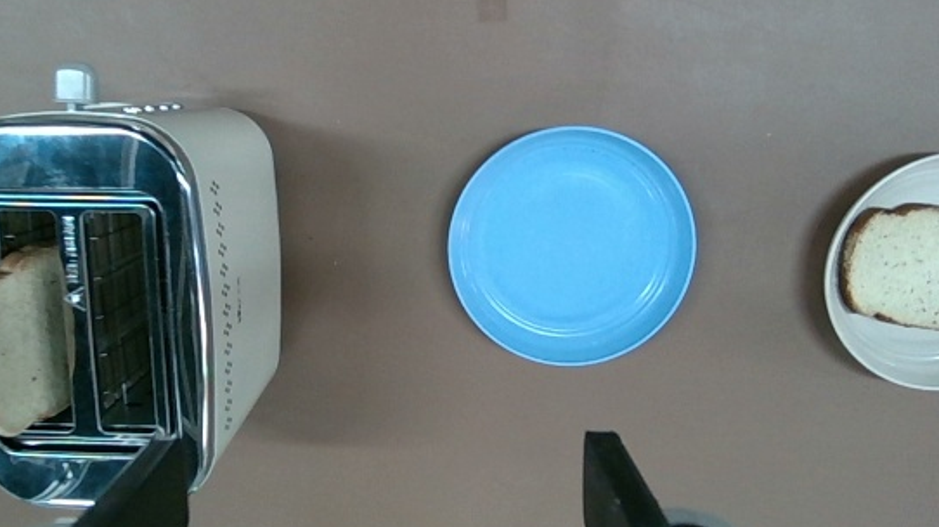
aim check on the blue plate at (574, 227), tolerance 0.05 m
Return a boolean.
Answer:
False
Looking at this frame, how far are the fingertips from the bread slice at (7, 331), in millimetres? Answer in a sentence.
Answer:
The bread slice at (7, 331) lies roughly 316 mm from the fingertips.
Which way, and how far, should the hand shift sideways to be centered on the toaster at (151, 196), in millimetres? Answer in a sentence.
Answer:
The arm's lateral step to align the jaws with the toaster at (151, 196) is 151 mm to the left.
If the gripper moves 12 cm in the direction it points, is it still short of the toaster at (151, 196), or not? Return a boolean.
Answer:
True
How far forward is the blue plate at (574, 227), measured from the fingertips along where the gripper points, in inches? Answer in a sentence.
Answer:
The approach depth from the fingertips to the blue plate at (574, 227) is about 15.4 in.
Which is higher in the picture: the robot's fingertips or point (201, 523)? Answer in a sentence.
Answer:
The robot's fingertips are higher in the picture.
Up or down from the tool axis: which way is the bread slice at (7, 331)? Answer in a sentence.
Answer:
For pointing at the bread slice at (7, 331), the required vertical shift in the gripper's frame is down.
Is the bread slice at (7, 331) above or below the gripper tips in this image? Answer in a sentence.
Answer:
The bread slice at (7, 331) appears above the gripper tips in the image.
